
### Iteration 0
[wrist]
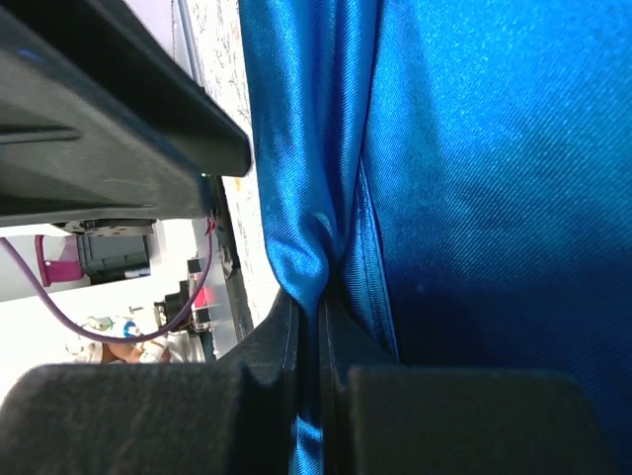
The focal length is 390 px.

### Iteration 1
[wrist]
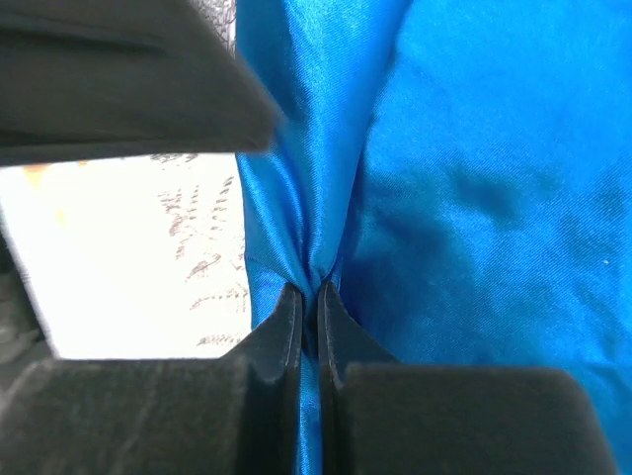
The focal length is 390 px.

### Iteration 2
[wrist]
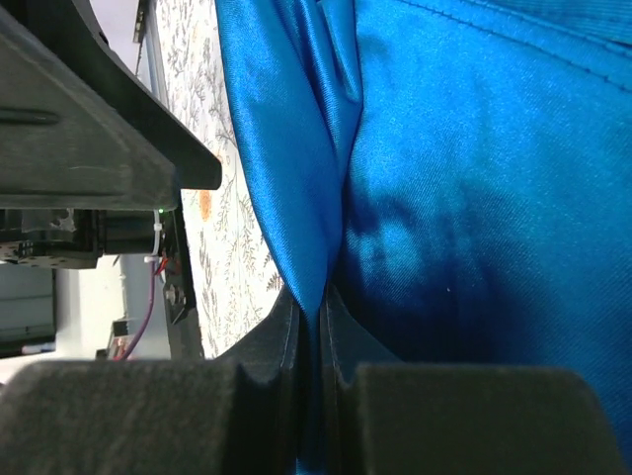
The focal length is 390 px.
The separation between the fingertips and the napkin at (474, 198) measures 7 cm.
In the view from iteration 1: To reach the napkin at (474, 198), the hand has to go right.
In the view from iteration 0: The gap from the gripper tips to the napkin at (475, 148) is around 9 cm.
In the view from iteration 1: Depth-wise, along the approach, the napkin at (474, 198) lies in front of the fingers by 1 cm.
